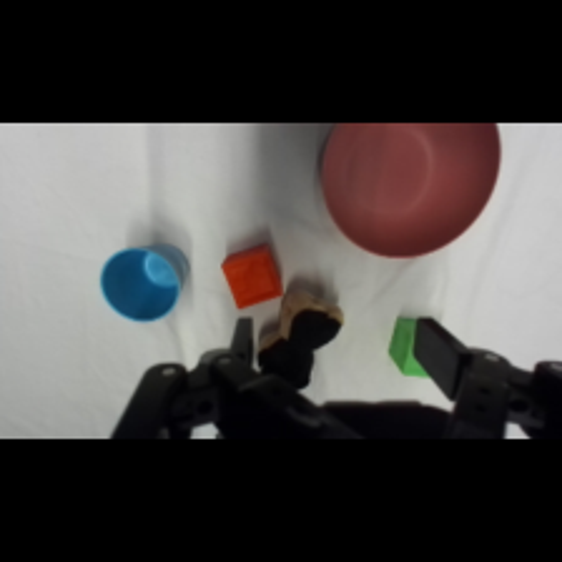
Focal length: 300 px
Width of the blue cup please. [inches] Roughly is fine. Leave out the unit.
4
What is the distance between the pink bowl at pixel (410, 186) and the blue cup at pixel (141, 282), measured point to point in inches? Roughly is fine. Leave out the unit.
13
